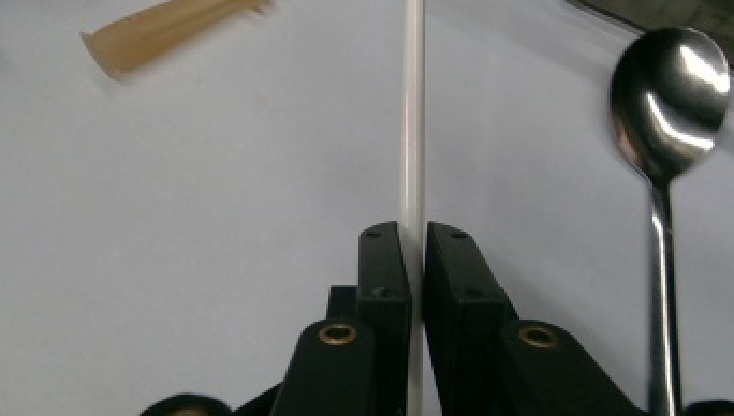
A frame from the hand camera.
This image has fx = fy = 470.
<question>camera to the point at [657, 224] distance pls
Reply in plain English.</question>
<answer>The depth is 143 mm.</answer>
<question>From this vantage point, how far off is the metal spoon at [666, 97]? Reply in plain English.</question>
<answer>That's 150 mm.</answer>
<question>Find which of the point at [91, 382] and the point at [531, 41] lies farther from the camera. Reply in plain English.</question>
<answer>The point at [531, 41] is farther.</answer>
<question>Can you tell how far the point at [477, 217] is from the camera? Reply in plain English.</question>
<answer>I'd estimate 153 mm.</answer>
<question>As seen in the photo, which lies farther from the camera: the point at [31, 215] or the point at [477, 354]? Reply in plain English.</question>
<answer>I'd go with the point at [31, 215].</answer>
<question>Tell me the distance from the viewpoint to the point at [681, 228]. Reply in plain English.</question>
<answer>Roughly 141 mm from the viewpoint.</answer>
